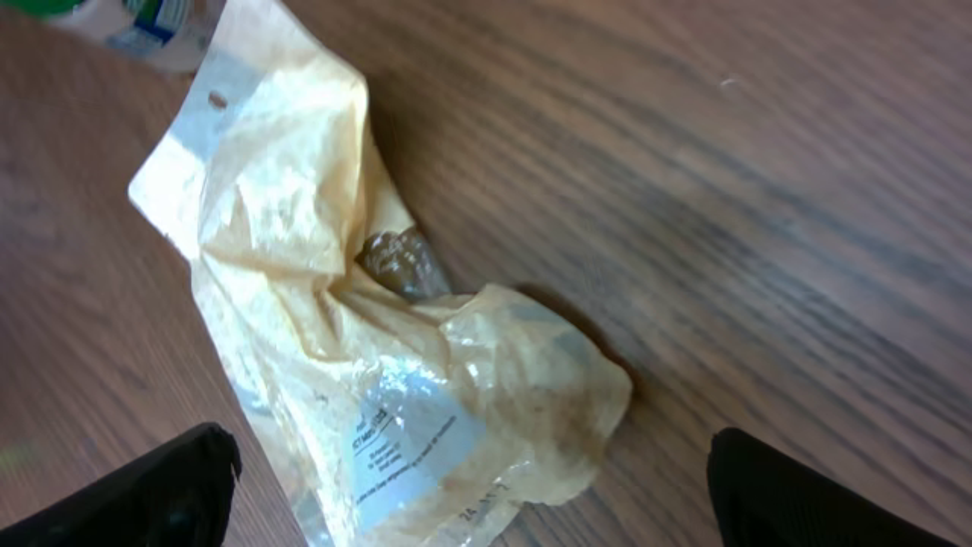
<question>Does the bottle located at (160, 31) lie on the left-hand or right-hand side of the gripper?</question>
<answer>Left</answer>
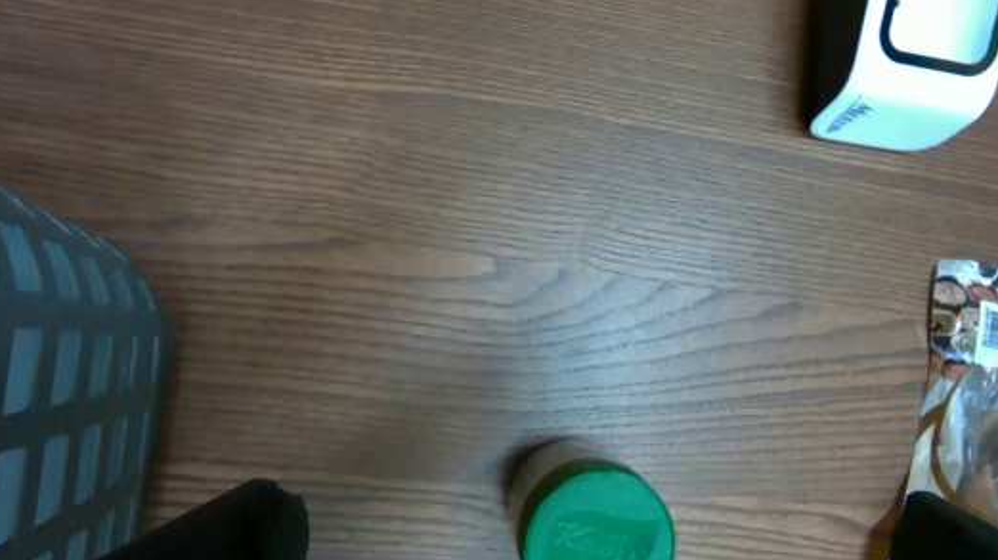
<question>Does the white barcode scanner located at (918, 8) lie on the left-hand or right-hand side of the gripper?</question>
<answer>Right</answer>
